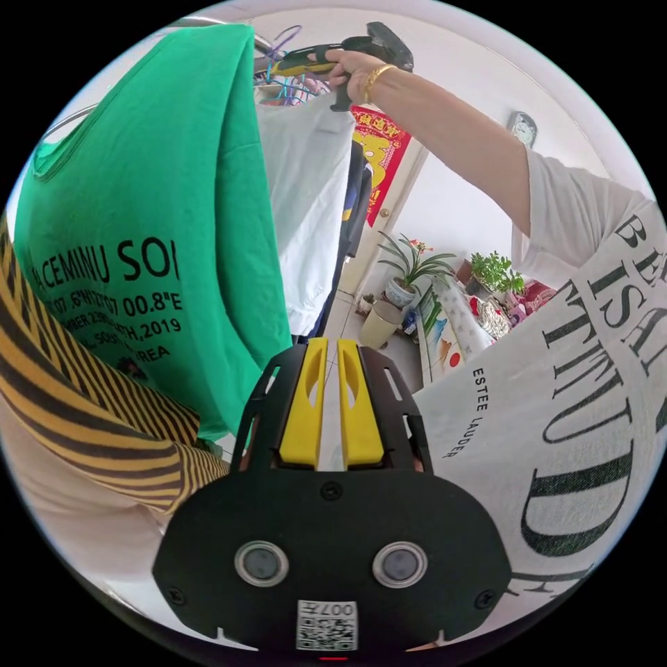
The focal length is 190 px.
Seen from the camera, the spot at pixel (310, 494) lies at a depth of 4.5cm.
